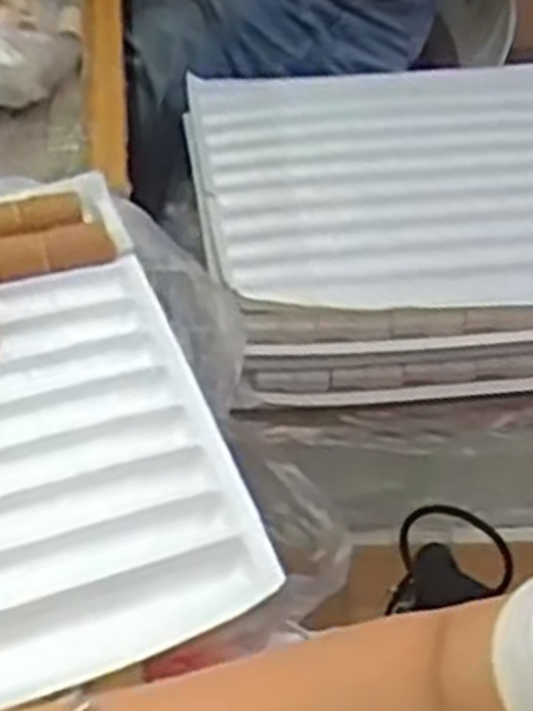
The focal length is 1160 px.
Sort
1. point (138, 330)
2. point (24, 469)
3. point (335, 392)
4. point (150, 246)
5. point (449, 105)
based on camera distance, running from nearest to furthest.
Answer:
point (24, 469) → point (138, 330) → point (150, 246) → point (335, 392) → point (449, 105)

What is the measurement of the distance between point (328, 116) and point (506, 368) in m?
0.29

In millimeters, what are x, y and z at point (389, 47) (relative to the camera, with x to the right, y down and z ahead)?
(125, -307, 1209)

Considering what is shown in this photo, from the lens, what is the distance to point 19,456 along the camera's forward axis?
557 millimetres

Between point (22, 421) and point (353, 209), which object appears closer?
point (22, 421)

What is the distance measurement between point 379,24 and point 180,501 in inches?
30.39

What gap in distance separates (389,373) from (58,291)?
13.64 inches

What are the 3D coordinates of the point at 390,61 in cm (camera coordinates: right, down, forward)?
(12.5, -29.1, 119.8)

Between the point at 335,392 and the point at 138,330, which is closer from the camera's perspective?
the point at 138,330

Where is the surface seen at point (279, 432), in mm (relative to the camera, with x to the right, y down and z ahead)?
(11, 63, 932)

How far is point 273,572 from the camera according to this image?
0.49m

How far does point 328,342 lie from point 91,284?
281 millimetres

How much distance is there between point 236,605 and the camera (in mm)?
490

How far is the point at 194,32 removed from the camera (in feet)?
3.65

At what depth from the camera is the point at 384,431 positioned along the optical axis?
0.94m

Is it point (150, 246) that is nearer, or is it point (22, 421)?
point (22, 421)

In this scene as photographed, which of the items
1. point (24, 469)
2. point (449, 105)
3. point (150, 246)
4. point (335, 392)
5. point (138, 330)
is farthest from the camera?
point (449, 105)

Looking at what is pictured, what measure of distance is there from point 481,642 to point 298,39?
2.765 feet

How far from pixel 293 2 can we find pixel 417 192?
0.28 m

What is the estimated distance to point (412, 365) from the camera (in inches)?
35.86

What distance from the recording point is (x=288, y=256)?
0.92 metres

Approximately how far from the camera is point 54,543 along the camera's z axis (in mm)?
519

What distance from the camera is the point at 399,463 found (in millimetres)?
935
